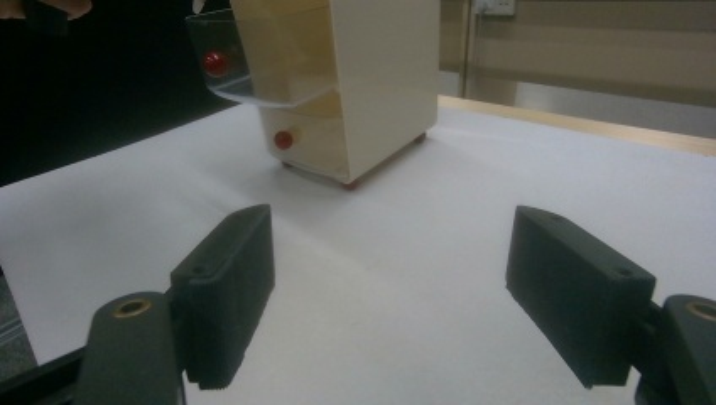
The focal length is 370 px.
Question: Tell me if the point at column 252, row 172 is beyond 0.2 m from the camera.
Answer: Yes.

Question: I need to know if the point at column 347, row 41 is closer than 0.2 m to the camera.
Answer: No.

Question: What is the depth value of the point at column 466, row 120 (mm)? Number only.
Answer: 468

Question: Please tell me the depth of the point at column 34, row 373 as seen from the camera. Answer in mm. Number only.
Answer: 56

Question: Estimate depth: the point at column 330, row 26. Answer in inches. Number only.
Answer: 10.5

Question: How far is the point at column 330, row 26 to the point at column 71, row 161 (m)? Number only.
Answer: 0.463

